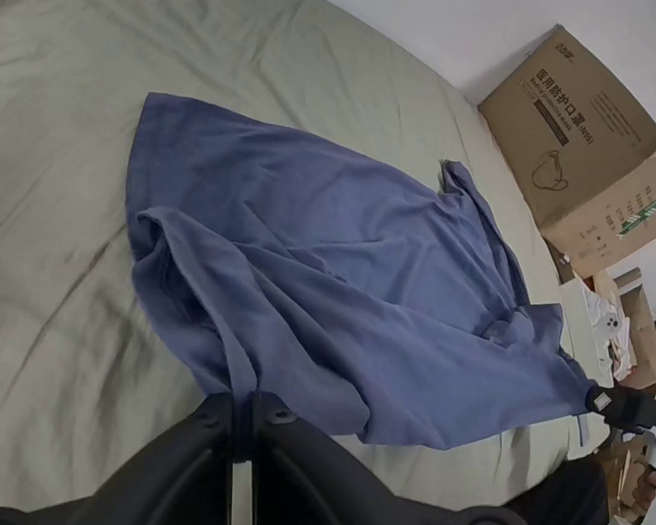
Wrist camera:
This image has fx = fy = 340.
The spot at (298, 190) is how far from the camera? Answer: About 327 millimetres
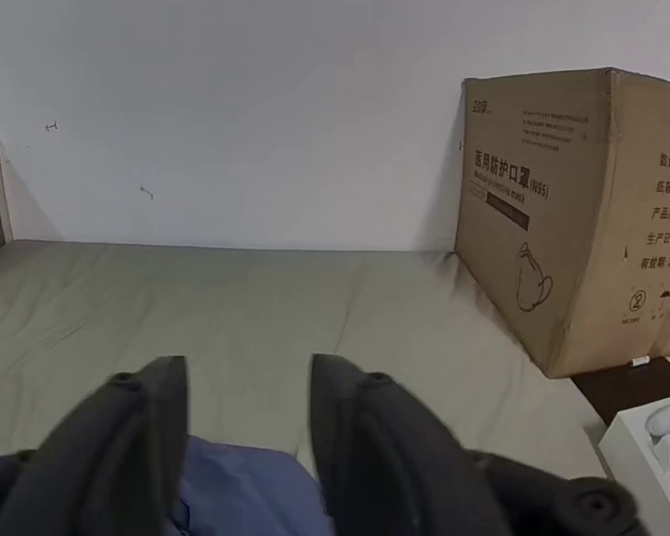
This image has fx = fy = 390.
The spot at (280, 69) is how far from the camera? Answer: About 929 millimetres
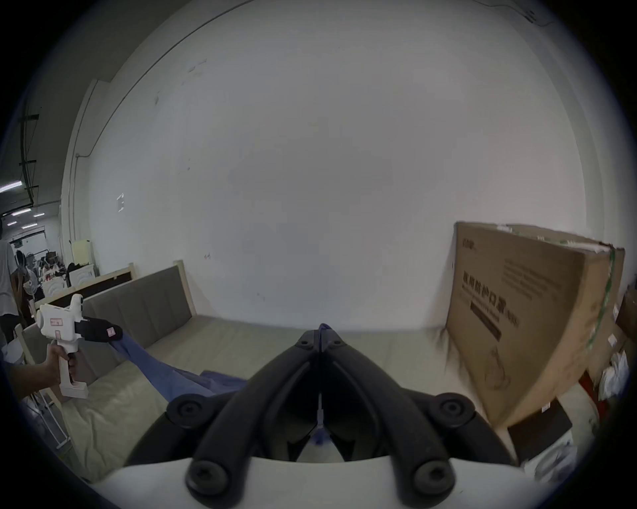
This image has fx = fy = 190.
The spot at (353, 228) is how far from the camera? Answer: About 757 millimetres
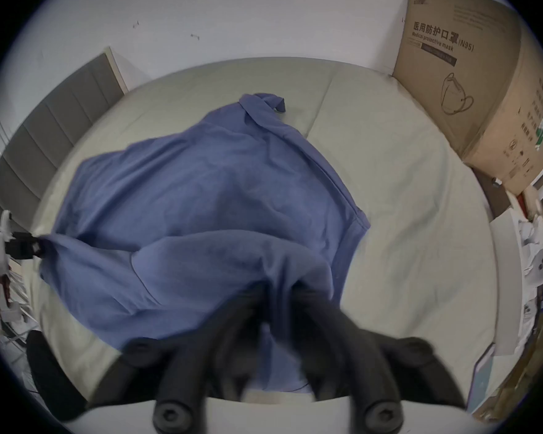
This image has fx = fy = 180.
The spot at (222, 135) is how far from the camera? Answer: About 238 millimetres
